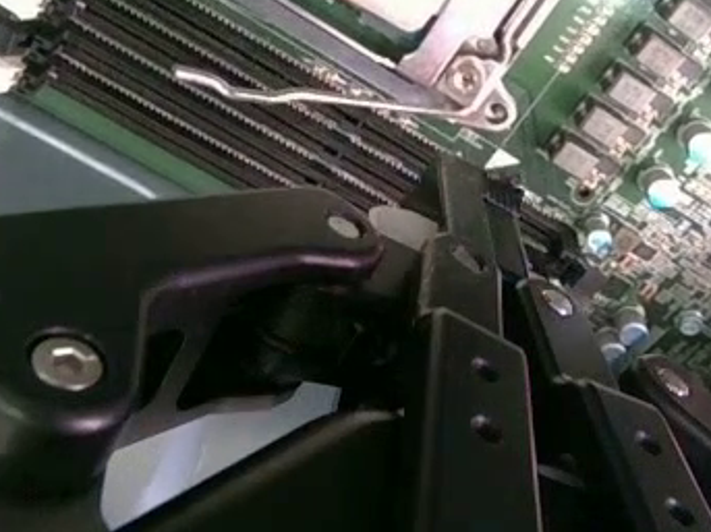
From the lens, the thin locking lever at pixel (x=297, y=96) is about 20.2 centimetres away.
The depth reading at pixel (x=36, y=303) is 7.7 centimetres.
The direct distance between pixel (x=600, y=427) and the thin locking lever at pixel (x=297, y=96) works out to 13.1 centimetres.
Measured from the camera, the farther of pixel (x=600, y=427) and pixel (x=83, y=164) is pixel (x=83, y=164).
